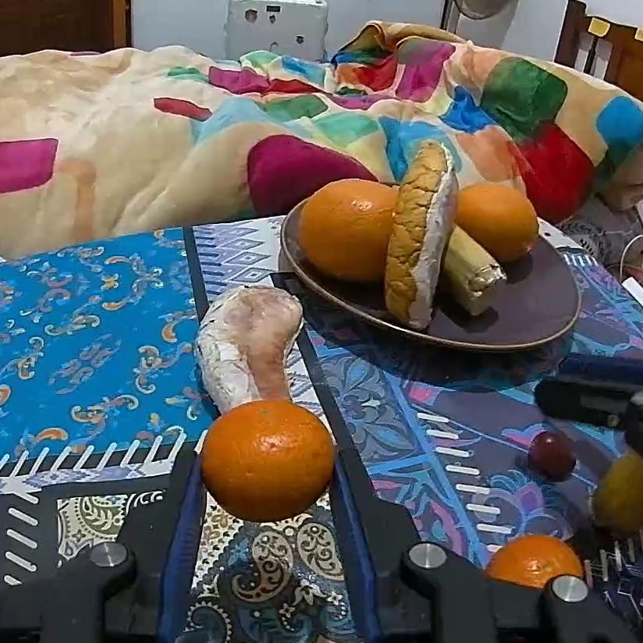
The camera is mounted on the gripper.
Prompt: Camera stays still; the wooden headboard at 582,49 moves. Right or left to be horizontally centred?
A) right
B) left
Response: B) left

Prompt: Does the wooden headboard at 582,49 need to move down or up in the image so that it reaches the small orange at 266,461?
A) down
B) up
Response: A) down

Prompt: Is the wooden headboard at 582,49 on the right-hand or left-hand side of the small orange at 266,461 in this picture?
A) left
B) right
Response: B) right

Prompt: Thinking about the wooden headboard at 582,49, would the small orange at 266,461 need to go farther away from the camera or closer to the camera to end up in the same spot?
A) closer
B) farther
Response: B) farther

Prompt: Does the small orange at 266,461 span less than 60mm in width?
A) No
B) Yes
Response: B) Yes

